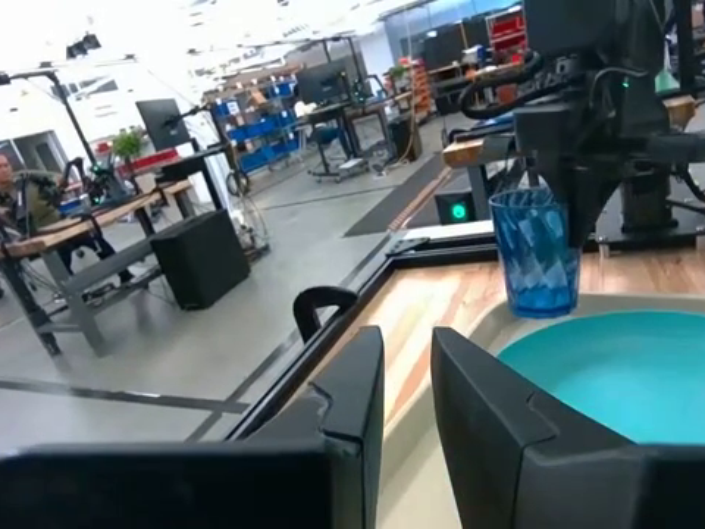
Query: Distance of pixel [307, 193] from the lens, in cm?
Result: ~522.1 centimetres
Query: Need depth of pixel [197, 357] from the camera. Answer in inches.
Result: ~98.3 inches
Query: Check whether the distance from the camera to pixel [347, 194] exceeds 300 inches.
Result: no
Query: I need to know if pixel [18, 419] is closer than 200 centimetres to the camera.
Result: no
